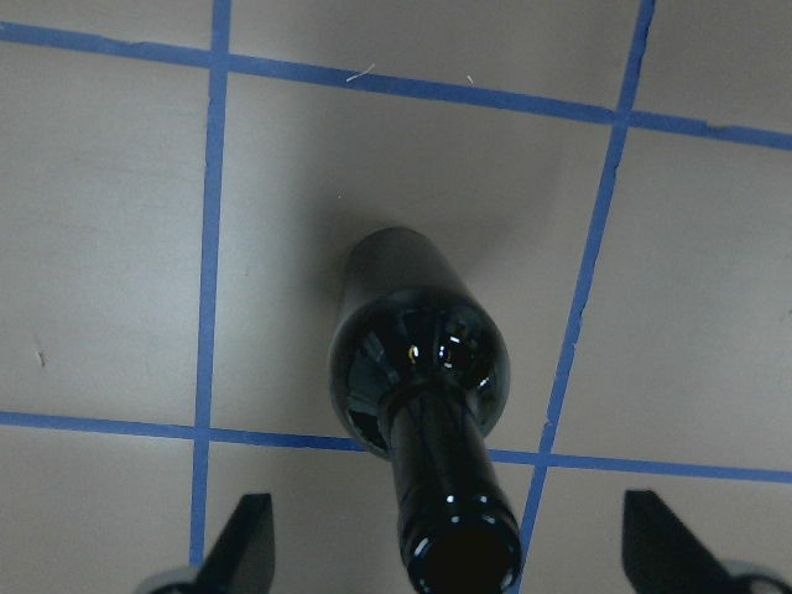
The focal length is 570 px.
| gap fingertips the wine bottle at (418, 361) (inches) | 2.1 |
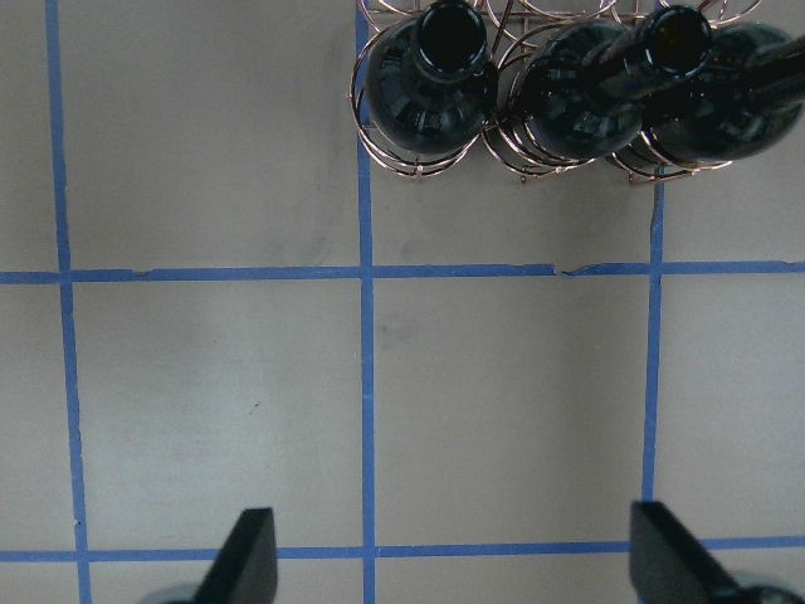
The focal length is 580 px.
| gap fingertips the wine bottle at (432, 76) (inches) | 6.2 |
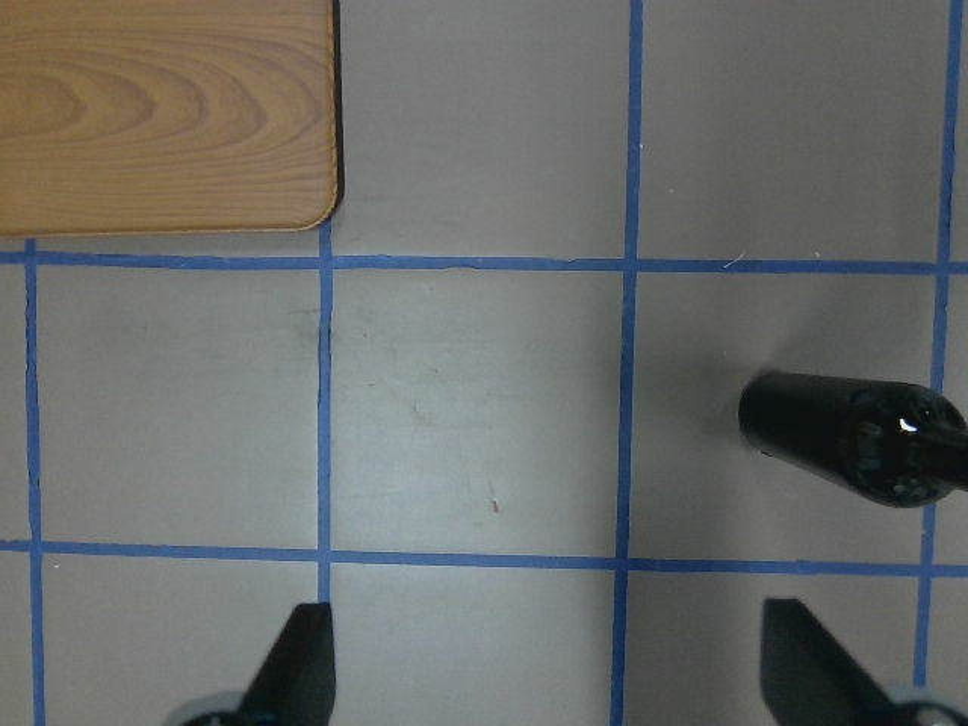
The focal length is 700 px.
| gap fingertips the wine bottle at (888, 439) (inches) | 11.4 |
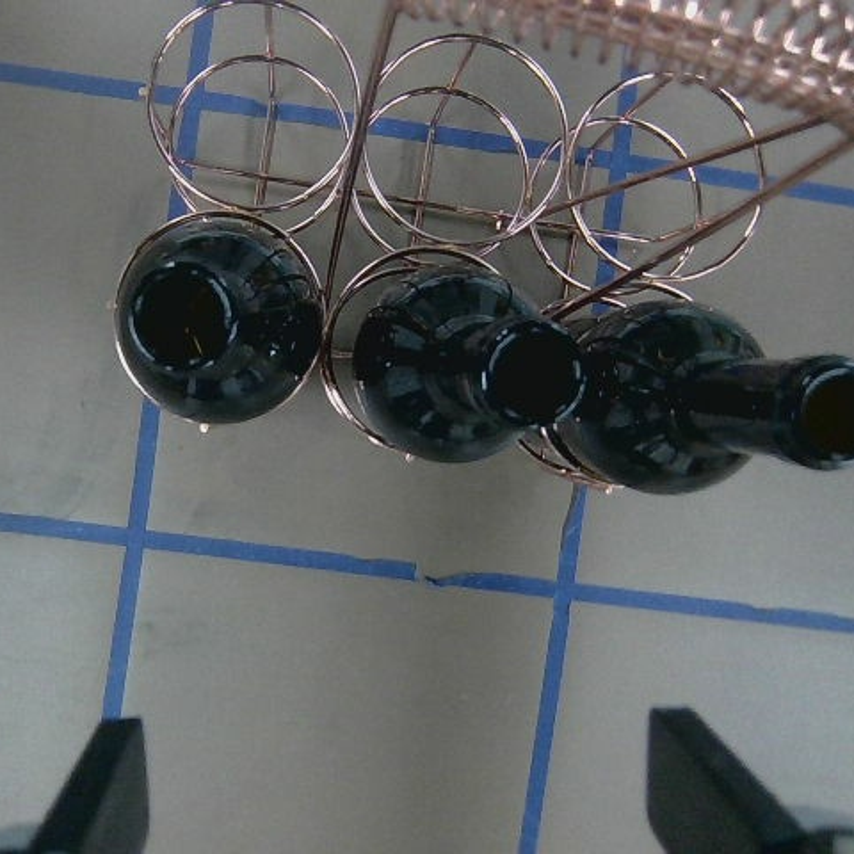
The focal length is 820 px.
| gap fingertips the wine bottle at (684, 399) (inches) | 6.3 |
